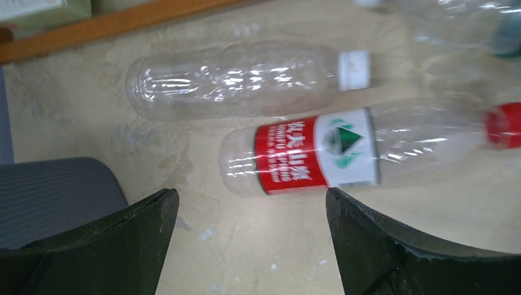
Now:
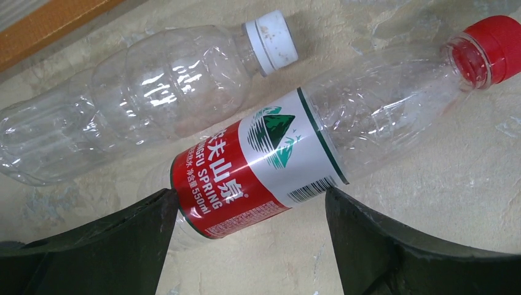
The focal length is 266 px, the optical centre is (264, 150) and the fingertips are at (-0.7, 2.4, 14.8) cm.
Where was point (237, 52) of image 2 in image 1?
[326, 69]
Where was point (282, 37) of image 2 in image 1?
[361, 74]
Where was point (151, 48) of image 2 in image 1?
[266, 49]
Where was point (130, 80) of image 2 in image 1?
[244, 66]
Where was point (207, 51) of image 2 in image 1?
[305, 63]
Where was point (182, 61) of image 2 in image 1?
[285, 64]
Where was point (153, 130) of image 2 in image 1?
[245, 105]
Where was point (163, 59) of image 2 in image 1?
[272, 60]
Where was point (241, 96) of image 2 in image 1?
[318, 99]
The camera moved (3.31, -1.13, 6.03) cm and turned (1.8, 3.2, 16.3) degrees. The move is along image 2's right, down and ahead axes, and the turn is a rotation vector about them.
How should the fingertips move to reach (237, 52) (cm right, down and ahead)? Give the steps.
Same point in image 1: (326, 69)
Lens distortion: small
Without the rotation = (326, 69) rotated by (-1.8, -3.2, -16.3) degrees = (287, 67)
Shift in x = 287 - 237 = 50 px
Pixels from centre = 287 - 264 = 23 px
Depth = (focal length * move right - pixels from centre * move ahead) / shift = (266 * 3.31 - 23 * 6.03) / 50 = (880.46 - 138.69) / 50 = 741.77 / 50 = 14.8 cm
Right of the camera = (x - centre x) * depth / focal length = (237 - 264) * 14.8 / 266 = -1.5 cm
Down from the camera = (y - centre y) * depth / focal length = (52 - 150) * 14.8 / 266 = -5.5 cm
Offset = (right, down, depth) - fingertips = (-1.5, -5.5, 14.8) - (-0.7, 2.4, 14.8) = (-0.8, -7.9, 0.0) cm
If I closed now, would that point be between the fingertips? no
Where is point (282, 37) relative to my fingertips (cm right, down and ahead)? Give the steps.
Same point in image 1: (361, 74)
Lens distortion: small
Without the rotation = (361, 74) rotated by (-1.8, -3.2, -16.3) degrees = (321, 63)
Shift in x = 321 - 282 = 39 px
Pixels from centre = 321 - 264 = 57 px
Depth = (focal length * move right - pixels from centre * move ahead) / shift = (266 * 3.31 - 57 * 6.03) / 39 = (880.46 - 343.71) / 39 = 536.75 / 39 = 13.8 cm
Right of the camera = (x - centre x) * depth / focal length = (282 - 264) * 13.8 / 266 = 0.9 cm
Down from the camera = (y - centre y) * depth / focal length = (37 - 150) * 13.8 / 266 = -5.9 cm
Offset = (right, down, depth) - fingertips = (0.9, -5.9, 13.8) - (-0.7, 2.4, 14.8) = (1.6, -8.3, -1.0) cm
If I closed now, would that point be between the fingertips? no
